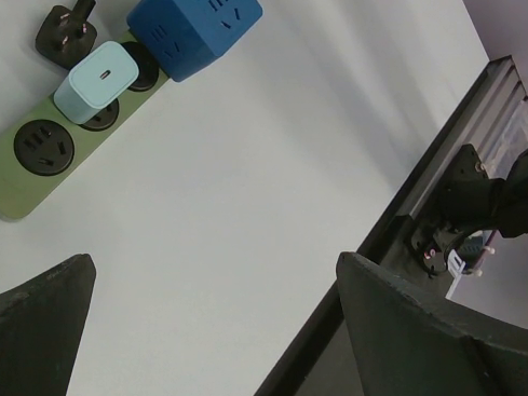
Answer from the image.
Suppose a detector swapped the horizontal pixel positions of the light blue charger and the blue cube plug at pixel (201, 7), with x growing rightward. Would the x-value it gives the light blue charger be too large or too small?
too large
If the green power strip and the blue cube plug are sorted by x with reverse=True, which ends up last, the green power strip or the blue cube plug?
the green power strip
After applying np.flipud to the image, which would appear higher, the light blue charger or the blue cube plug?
the light blue charger
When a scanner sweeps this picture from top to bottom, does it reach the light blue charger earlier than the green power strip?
yes
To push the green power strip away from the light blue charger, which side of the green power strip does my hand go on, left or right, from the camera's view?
right
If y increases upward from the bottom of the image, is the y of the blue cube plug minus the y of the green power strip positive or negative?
positive
